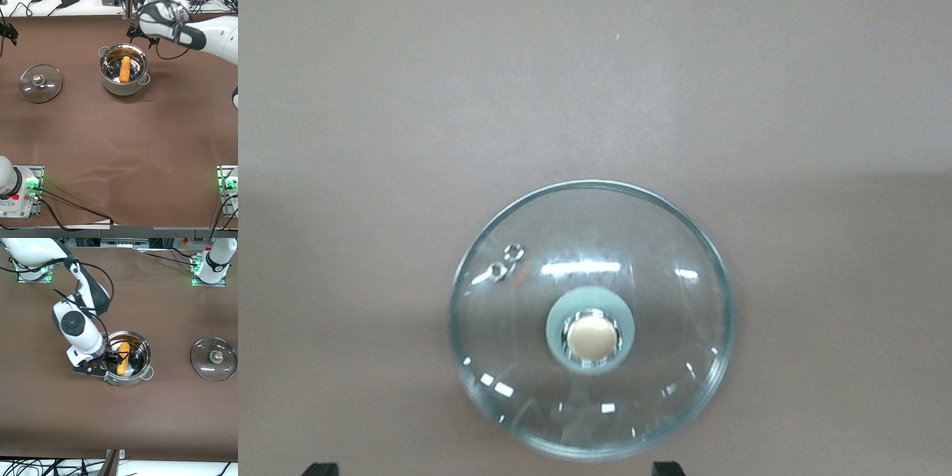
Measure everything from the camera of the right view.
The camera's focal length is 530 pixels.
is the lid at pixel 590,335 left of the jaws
No

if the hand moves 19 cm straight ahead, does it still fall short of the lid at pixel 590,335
Yes

